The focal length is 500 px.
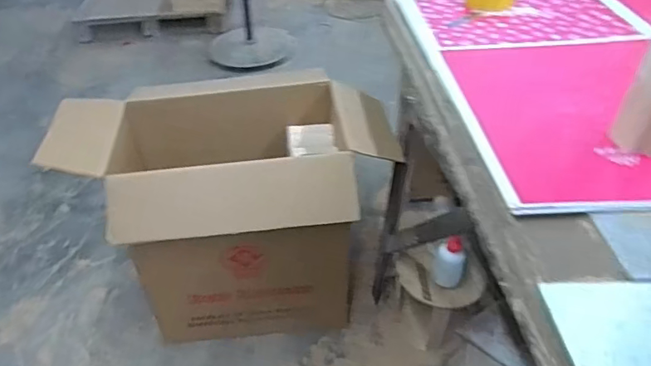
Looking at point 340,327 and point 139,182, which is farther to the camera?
point 340,327

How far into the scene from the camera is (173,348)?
1218mm

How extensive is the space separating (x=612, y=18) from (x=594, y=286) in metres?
0.681

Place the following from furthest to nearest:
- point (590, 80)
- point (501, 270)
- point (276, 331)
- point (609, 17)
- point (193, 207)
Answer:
point (276, 331) → point (609, 17) → point (193, 207) → point (590, 80) → point (501, 270)

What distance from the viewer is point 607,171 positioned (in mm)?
723

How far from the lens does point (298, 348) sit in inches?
49.08

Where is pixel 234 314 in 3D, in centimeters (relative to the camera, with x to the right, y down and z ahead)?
(-22.5, 31.7, 121.5)

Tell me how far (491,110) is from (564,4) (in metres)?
0.405

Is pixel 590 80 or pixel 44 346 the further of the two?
pixel 44 346

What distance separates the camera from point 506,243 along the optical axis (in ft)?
2.099

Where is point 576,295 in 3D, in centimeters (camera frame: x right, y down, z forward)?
(25.6, 11.5, 56.4)

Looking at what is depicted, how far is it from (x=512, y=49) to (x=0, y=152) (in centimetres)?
193.8

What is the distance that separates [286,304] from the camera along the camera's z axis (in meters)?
1.237

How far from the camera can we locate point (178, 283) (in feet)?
3.745

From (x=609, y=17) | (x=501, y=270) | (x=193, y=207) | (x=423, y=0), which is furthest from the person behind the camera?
(x=423, y=0)

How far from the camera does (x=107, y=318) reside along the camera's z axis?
1289mm

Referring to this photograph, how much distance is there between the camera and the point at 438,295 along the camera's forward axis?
1127mm

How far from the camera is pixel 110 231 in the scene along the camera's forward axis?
0.858 meters

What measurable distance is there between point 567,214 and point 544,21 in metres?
0.527

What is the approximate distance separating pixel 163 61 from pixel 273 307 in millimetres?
1515

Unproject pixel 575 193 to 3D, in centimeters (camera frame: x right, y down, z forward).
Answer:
(32.7, 1.3, 71.6)

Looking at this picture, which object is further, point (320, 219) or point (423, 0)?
point (423, 0)

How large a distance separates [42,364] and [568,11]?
1436 mm
